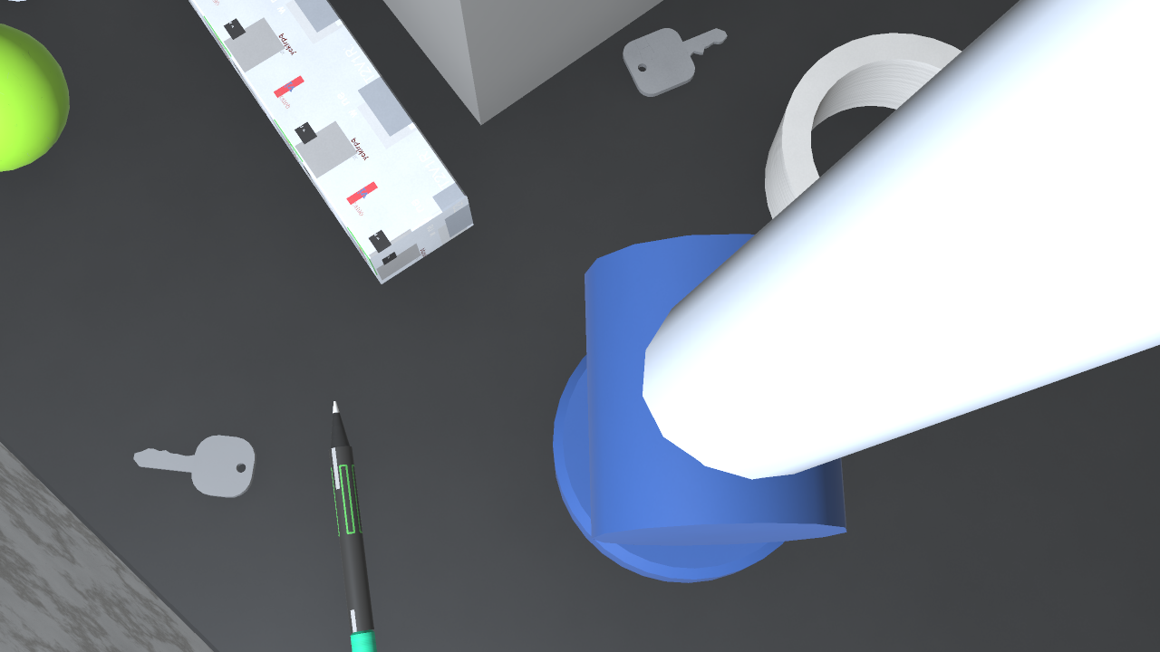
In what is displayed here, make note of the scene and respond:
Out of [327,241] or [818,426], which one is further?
[327,241]

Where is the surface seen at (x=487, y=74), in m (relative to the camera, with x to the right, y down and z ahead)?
(-0.039, -0.105, 0.542)

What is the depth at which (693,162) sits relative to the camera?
0.580 meters

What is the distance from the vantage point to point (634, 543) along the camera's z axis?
44.7cm

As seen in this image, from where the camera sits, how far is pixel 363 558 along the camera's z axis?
530mm

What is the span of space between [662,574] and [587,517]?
0.120 ft

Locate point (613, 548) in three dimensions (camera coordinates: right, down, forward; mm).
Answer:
(13, 87, 506)

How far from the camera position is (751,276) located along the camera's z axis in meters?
0.310

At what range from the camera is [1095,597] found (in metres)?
0.535

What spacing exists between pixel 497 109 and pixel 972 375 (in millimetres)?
365

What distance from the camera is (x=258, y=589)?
0.533 meters

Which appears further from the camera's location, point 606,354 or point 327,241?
point 327,241

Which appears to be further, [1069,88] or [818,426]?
[818,426]

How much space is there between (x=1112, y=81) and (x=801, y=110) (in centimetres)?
36.5

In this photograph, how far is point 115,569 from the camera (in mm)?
1014

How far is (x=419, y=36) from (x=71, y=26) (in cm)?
16.2

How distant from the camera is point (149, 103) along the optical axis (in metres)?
0.585
